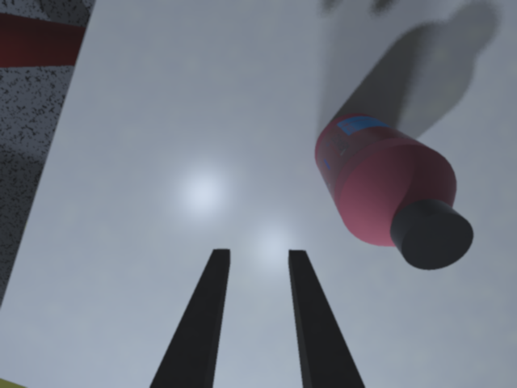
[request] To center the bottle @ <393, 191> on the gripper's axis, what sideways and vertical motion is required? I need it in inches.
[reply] Right by 2.6 inches, up by 0.5 inches
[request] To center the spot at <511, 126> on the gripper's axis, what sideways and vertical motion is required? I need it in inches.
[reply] Right by 8.2 inches, up by 0.9 inches
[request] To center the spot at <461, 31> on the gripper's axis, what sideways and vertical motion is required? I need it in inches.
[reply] Right by 5.8 inches, up by 3.6 inches
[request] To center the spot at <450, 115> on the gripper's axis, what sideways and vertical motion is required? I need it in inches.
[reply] Right by 6.1 inches, up by 1.2 inches
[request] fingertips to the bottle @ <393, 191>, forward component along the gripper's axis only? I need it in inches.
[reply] 1.4 inches
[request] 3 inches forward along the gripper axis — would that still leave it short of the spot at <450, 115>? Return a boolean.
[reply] True
